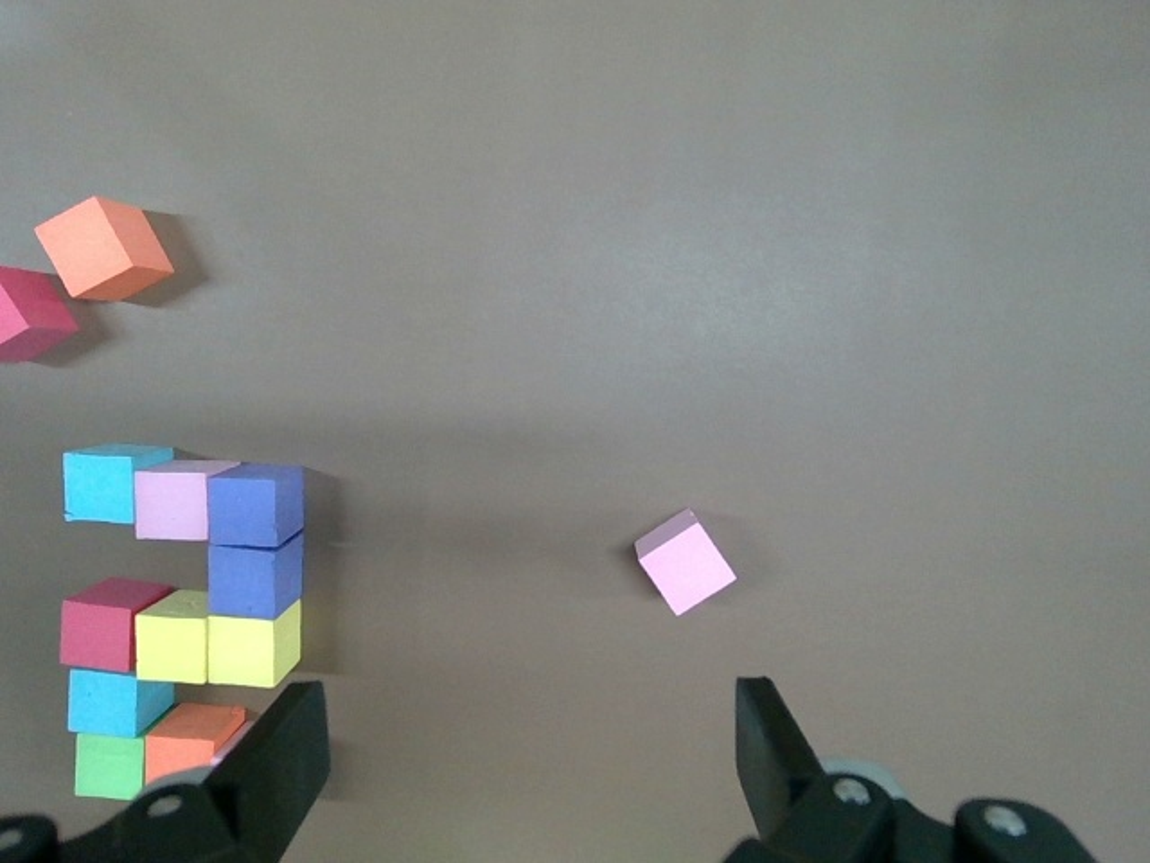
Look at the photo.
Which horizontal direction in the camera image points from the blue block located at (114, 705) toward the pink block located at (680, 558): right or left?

Right.

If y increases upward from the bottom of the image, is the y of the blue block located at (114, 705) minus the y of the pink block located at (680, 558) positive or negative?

Negative.

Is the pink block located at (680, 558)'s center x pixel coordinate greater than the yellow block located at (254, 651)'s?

Yes.

